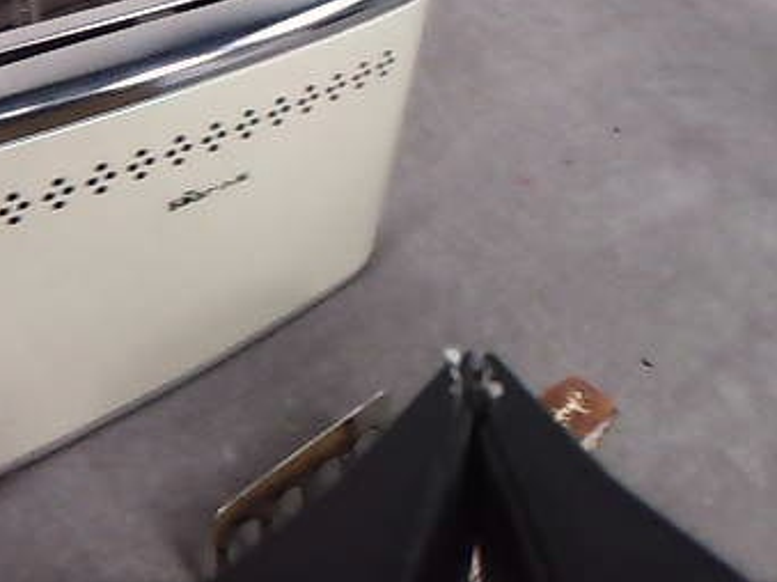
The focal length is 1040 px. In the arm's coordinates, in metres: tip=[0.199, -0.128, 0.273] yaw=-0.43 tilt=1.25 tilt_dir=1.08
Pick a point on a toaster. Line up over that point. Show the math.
Toaster: at (72, 74)
Spot straight below the gripper: below the picture
Offset right in the picture ≈ -0.101 m
Offset up in the picture ≈ 0.162 m
Picture right, in the arm's axes = (cos(yaw), sin(yaw)) = (cos(-0.43), sin(-0.43)) = (0.909, -0.417)
Picture up, in the arm's axes = (-sin(yaw), cos(yaw)) = (0.417, 0.909)
Move = offset right * picture right + offset up * picture up = -0.101 * (0.909, -0.417) + 0.162 * (0.417, 0.909) = (-0.024, 0.189) m
Goal = tip + move = (0.199, -0.128) + (-0.024, 0.189) = (0.175, 0.061) m
Length of the move = sqrt((-0.024)^2 + 0.189^2) = 0.191 m
Lined up before the move (within 0.02 m)? 0.191 >= 0.02, so no
